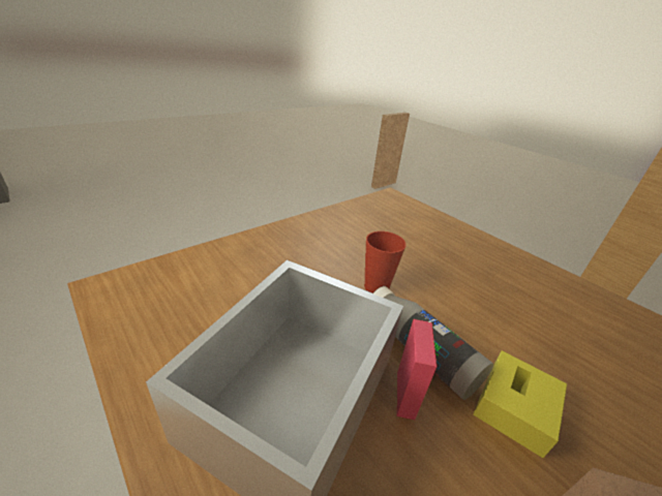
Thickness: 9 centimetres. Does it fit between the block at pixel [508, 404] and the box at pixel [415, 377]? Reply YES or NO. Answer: NO.
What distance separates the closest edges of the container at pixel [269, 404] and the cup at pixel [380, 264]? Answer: 9 centimetres.
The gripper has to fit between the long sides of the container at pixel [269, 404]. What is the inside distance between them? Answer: 11 centimetres.
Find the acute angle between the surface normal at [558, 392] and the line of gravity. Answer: 0°.
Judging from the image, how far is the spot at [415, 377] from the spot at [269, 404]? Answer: 13 centimetres.
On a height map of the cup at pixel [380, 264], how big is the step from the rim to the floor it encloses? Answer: 7 centimetres.
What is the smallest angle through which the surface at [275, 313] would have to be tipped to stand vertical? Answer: 0°.
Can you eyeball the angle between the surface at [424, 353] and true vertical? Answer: 90°.
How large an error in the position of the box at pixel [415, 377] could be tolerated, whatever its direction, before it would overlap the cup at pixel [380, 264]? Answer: 11 centimetres.
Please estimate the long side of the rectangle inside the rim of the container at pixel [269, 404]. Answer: 16 centimetres.
